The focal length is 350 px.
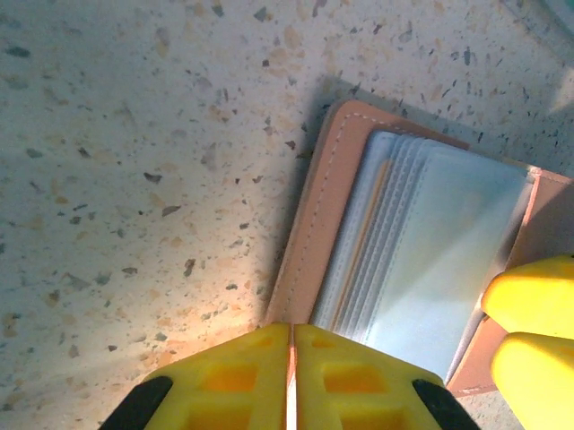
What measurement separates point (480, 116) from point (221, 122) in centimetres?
9.0

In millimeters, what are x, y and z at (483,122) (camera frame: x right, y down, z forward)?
(66, -31, 116)

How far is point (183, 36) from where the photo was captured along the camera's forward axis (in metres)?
0.06

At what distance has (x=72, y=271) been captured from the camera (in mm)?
64

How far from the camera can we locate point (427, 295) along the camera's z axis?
0.11 meters

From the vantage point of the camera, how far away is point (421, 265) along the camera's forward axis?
3.94 inches

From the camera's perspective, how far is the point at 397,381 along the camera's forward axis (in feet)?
0.20

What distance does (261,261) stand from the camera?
87 mm

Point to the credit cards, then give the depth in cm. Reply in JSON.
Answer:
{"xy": [365, 241], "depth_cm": 9.0}

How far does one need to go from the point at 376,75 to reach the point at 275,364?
0.07m

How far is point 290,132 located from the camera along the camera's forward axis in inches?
3.10

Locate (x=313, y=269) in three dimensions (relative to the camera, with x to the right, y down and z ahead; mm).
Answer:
(7, 14, 89)

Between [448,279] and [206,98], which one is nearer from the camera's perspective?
[206,98]

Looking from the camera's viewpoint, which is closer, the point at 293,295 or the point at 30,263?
the point at 30,263

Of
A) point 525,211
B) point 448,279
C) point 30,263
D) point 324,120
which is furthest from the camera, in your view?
point 525,211

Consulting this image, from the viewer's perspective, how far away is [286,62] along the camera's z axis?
0.238ft

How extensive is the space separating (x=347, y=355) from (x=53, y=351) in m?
0.06

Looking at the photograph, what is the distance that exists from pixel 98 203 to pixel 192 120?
0.02 m
